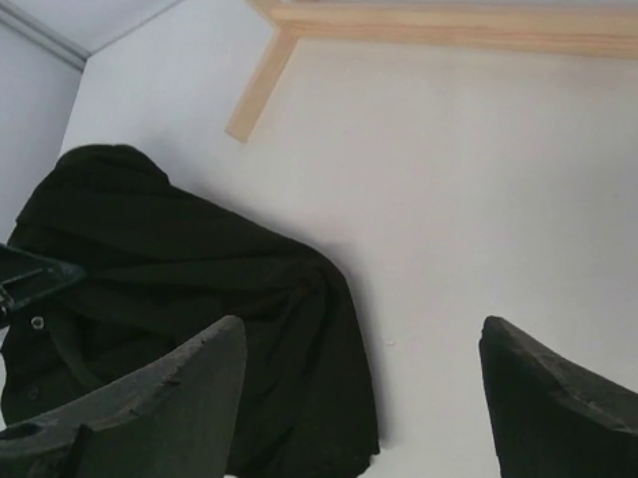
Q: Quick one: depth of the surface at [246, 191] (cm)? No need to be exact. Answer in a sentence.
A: The z-distance from the camera to the surface at [246, 191] is 56 centimeters.
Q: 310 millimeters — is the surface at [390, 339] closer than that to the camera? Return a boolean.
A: False
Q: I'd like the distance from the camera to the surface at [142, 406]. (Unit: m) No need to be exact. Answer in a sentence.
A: The distance between the lens and the surface at [142, 406] is 0.09 meters.
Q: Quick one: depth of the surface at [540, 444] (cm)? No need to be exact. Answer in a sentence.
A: The surface at [540, 444] lies at roughly 9 centimeters from the camera.
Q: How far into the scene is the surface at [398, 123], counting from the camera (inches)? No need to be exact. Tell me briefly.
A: The surface at [398, 123] is at a depth of 18 inches.
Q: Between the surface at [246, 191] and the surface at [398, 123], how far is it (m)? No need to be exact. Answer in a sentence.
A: The surface at [246, 191] lies at a distance from the surface at [398, 123] of about 0.18 meters.
